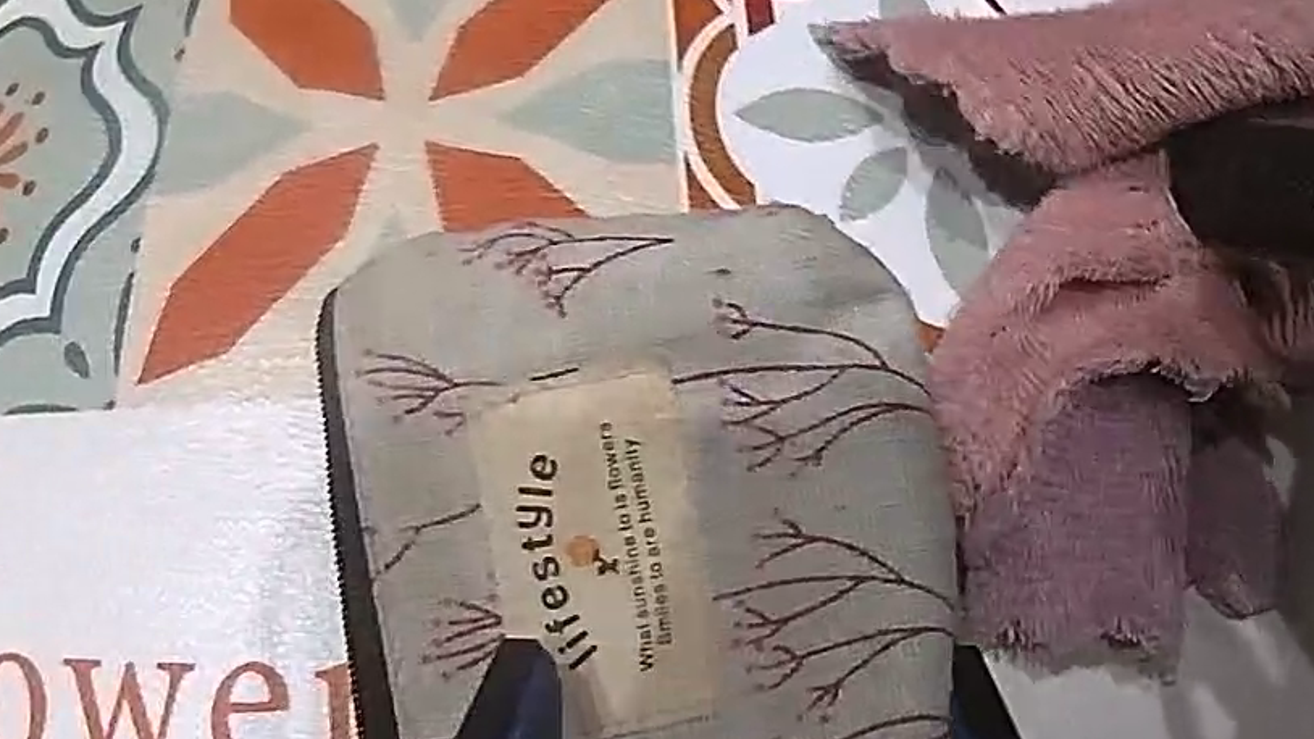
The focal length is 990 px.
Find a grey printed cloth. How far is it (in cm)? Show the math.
Location: (654, 447)
Opposite edges: (376, 620), (955, 549)
Span in pixels = sqrt((955 - 376)^2 + (620 - 549)^2) = 583 px
Physical span ≈ 6.9 cm
Distance = focal length * physical span / span in pixels = 990 * 6.9 / 583 = 11.7 cm
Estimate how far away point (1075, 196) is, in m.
0.14
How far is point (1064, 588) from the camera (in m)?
0.13
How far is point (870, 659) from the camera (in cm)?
10.7
